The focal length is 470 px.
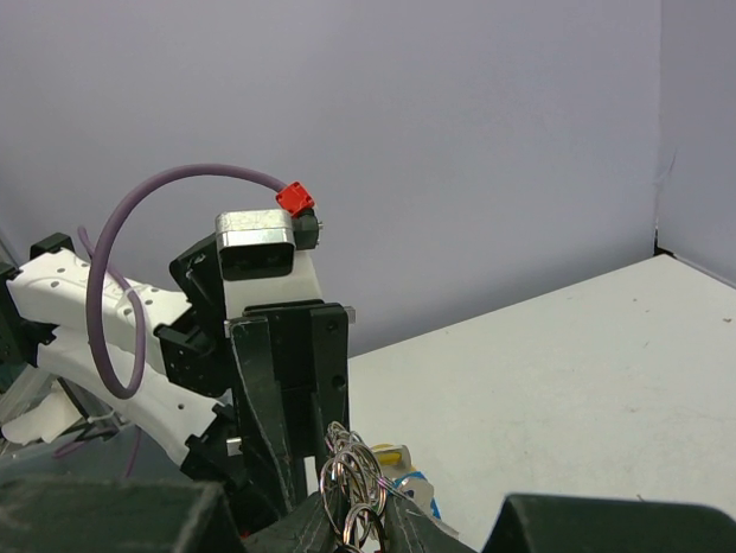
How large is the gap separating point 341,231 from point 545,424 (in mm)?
402

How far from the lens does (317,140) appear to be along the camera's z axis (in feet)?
2.204

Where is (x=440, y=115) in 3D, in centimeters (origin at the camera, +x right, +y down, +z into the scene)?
(10.6, -23.6, 68.8)

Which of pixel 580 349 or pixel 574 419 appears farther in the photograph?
pixel 580 349

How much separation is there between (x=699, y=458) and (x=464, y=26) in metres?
0.588

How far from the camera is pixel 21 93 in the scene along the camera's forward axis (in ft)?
1.883

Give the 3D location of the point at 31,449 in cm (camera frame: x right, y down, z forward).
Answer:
(-53.1, 27.2, 71.9)

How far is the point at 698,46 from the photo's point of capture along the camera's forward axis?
654 mm

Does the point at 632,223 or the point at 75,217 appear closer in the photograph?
the point at 75,217

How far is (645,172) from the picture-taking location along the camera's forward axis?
0.793 metres

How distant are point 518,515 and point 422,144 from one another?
0.704 m

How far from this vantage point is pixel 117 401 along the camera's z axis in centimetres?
49.0

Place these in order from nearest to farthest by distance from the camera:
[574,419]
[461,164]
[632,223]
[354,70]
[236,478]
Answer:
1. [236,478]
2. [574,419]
3. [354,70]
4. [461,164]
5. [632,223]

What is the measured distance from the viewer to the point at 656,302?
0.683 metres

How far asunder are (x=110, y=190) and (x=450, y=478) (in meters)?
0.591

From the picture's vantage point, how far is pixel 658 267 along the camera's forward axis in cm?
75.0

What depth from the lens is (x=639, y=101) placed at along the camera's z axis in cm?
73.2

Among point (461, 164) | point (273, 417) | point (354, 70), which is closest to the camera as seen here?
point (273, 417)

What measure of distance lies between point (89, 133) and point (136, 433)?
0.444m

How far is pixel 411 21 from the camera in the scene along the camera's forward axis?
2.039ft

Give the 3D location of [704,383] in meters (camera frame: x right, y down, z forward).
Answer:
(0.393, 0.125, 0.544)

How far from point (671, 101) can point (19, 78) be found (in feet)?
3.024

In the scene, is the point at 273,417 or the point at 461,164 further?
the point at 461,164
